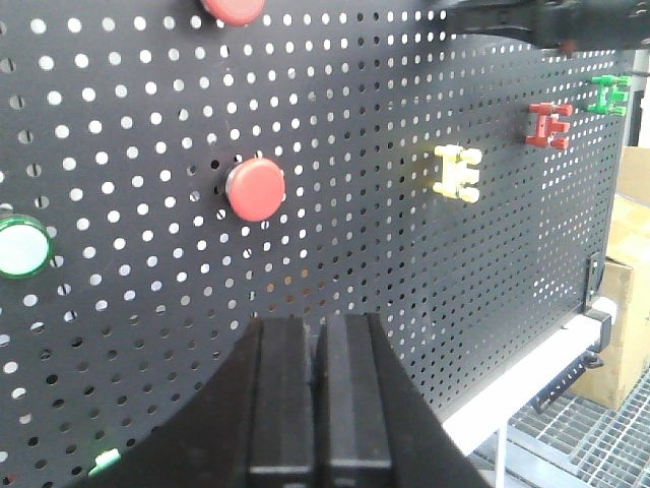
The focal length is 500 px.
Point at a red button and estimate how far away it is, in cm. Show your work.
Pixel: (256, 182)
Edges: (247, 161), (266, 219)
Span in the image = sqrt((266 - 247)^2 + (219 - 161)^2) = 61 px
True span: about 3.8 cm
Distance = focal length * true span / span in the image = 500 * 3.8 / 61 = 31.1 cm
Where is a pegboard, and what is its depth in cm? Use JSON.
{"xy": [134, 102], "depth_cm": 26.7}
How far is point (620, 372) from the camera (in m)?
1.372
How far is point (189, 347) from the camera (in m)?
0.321
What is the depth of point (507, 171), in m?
0.531
